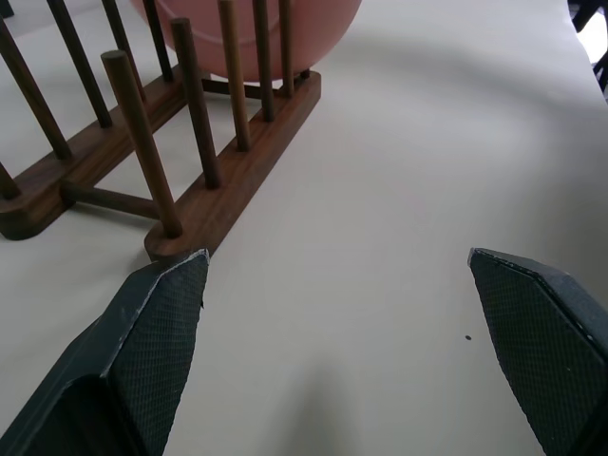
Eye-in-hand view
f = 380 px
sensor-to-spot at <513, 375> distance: 8.1 centimeters
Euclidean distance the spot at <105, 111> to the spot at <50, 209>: 8.2 centimeters
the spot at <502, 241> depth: 19.0 centimeters
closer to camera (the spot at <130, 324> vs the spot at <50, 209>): the spot at <130, 324>
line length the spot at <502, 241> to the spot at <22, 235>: 25.0 centimeters
